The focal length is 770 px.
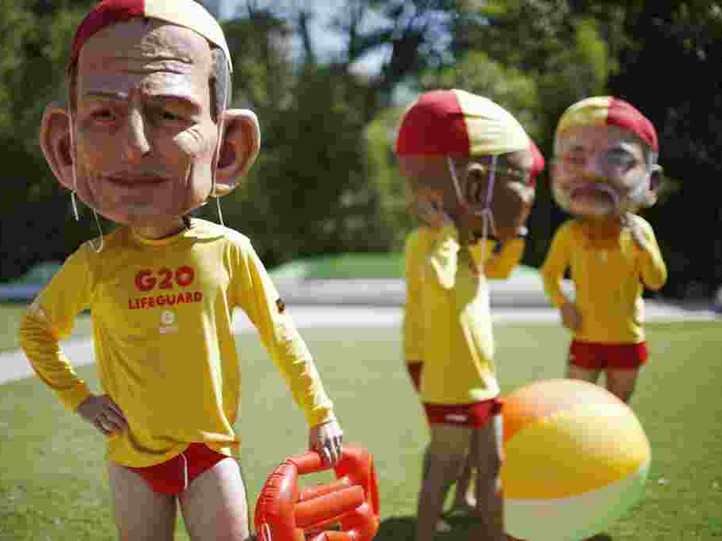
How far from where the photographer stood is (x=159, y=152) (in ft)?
8.22

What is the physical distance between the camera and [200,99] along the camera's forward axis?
257 cm

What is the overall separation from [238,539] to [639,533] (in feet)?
8.20

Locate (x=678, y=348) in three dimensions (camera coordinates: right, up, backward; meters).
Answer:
(4.11, -1.02, -9.95)

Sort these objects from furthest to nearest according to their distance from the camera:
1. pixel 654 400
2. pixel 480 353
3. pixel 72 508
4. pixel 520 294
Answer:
pixel 520 294, pixel 654 400, pixel 72 508, pixel 480 353

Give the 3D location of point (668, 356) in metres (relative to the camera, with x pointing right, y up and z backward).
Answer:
(3.76, -1.06, -9.39)

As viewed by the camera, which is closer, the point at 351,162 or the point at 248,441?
the point at 248,441

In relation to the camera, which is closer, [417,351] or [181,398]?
[181,398]

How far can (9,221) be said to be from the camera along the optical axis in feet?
64.8

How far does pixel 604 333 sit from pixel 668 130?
1367cm

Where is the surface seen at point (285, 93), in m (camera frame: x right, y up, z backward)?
(-2.13, 4.97, -21.47)

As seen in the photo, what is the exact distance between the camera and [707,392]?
24.3ft

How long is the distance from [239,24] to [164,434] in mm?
18792

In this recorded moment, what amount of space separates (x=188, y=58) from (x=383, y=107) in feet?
66.7

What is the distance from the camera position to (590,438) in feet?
9.38

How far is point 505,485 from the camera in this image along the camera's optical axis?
9.68ft

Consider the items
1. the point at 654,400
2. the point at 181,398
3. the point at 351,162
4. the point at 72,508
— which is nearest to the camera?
the point at 181,398

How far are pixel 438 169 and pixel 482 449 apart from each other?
1347 millimetres

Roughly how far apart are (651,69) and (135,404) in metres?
17.0

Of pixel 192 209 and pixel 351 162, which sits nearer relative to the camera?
pixel 192 209

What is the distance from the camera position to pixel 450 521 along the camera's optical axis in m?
4.40

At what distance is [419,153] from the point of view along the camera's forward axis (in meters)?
3.68

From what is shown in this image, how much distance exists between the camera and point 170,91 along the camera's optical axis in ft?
8.12
